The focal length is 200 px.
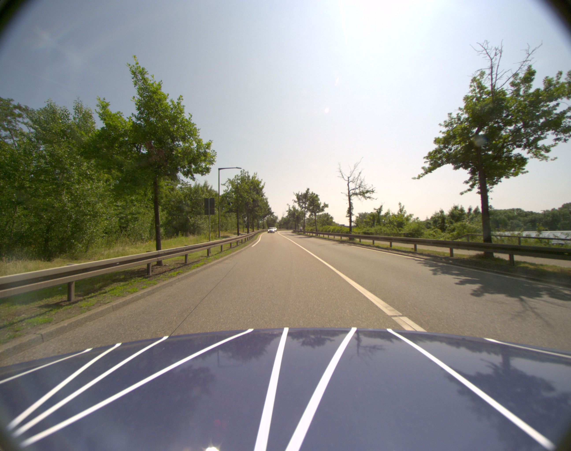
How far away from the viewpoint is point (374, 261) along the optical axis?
353 inches

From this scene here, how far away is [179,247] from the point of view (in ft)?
46.5

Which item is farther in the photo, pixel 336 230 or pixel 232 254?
pixel 336 230

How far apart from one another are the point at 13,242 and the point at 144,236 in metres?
5.64

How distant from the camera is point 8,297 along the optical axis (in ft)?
9.65

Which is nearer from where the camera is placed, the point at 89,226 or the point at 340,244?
the point at 89,226

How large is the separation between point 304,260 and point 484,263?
22.5 feet

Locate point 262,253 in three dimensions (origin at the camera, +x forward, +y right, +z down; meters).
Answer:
(12.47, -1.48, 1.61)

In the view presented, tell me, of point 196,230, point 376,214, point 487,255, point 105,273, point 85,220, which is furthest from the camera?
point 376,214

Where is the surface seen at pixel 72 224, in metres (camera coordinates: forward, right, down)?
(10.03, -10.71, -0.16)

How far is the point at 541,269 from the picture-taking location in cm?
646

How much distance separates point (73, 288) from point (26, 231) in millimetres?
9828

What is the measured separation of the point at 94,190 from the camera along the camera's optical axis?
8977mm

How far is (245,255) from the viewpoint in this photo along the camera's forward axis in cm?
1170

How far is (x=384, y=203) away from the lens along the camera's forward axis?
26.2 m

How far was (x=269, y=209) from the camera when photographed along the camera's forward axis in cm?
6630

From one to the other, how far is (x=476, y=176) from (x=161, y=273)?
12440 millimetres

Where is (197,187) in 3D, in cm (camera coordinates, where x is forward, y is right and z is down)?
(2309, -1030, -463)

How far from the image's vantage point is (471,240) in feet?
39.7

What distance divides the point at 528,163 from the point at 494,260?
3.66 m

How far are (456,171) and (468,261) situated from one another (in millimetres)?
3763

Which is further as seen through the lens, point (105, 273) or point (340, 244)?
point (340, 244)

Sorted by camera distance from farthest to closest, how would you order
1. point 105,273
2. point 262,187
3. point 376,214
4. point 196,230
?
1. point 262,187
2. point 376,214
3. point 196,230
4. point 105,273
